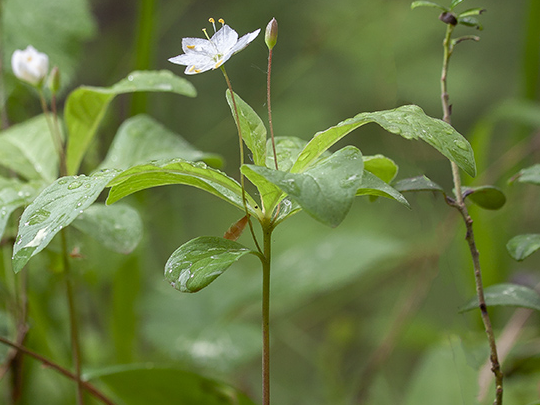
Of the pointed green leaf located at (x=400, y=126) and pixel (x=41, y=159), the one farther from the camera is pixel (x=41, y=159).
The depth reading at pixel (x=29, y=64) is 0.259 m.
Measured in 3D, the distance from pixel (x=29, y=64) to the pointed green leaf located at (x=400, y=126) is 0.128 m.
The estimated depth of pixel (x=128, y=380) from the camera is 0.296 m.
